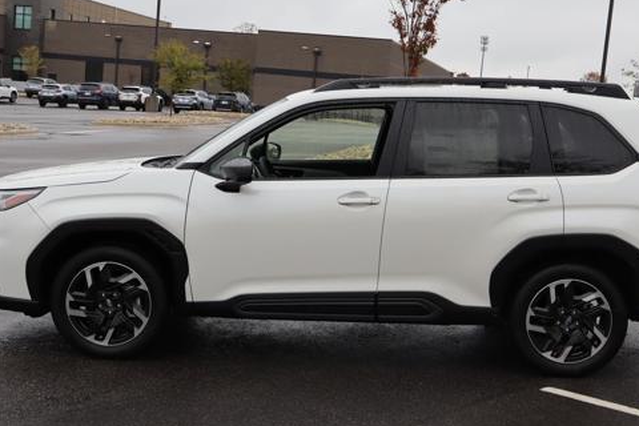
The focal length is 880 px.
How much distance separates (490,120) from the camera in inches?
223

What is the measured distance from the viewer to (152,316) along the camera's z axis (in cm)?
560

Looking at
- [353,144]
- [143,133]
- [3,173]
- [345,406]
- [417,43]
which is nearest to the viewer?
[345,406]

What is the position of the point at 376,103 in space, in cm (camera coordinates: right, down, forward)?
(37, -71, 573)

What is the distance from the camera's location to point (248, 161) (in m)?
5.39

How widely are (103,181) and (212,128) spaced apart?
114 feet

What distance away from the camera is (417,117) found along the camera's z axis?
5655 millimetres

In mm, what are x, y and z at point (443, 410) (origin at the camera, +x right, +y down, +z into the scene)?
(713, 1133, 5030)

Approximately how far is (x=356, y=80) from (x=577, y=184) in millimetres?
1568

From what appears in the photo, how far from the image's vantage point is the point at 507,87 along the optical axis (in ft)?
19.0

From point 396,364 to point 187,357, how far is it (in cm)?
140

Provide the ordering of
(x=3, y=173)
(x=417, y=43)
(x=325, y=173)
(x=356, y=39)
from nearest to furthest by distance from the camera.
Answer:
(x=325, y=173) < (x=3, y=173) < (x=417, y=43) < (x=356, y=39)

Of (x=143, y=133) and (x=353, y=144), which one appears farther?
(x=143, y=133)

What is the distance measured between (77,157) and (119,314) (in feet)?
49.0

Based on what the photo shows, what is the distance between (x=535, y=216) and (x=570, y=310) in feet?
2.18

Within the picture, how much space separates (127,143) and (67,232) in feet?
66.7

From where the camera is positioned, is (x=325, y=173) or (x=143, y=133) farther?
(x=143, y=133)

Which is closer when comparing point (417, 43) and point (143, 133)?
point (417, 43)

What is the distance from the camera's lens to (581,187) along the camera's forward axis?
553cm

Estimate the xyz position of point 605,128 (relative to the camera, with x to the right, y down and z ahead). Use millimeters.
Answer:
(1836, -544, 5668)

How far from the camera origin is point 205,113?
56.0 m

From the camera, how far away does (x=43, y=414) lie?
4.76 m

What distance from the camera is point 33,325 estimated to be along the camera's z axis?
6.52m
